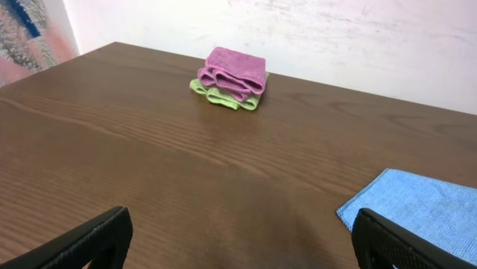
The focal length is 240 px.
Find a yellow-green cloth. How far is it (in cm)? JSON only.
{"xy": [218, 96], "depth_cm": 44.2}
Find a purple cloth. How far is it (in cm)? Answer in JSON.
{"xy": [234, 72], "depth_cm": 42.5}
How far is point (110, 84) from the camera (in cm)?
49.1
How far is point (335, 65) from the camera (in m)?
0.594
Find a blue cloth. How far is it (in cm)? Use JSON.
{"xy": [429, 205], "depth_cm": 31.2}
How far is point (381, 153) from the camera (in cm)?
39.4
